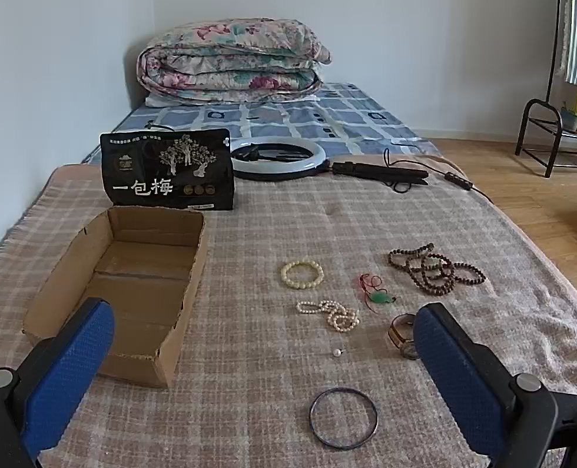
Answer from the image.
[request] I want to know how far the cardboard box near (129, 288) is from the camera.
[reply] approximately 17.7 inches
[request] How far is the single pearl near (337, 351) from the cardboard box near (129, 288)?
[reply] approximately 10.9 inches
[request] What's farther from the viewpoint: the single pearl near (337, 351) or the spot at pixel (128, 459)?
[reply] the single pearl near (337, 351)
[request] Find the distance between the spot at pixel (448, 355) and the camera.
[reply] approximately 3.6 inches
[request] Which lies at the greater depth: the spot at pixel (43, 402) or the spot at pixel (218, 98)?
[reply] the spot at pixel (218, 98)
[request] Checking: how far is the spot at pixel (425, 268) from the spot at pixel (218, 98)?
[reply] approximately 42.9 inches
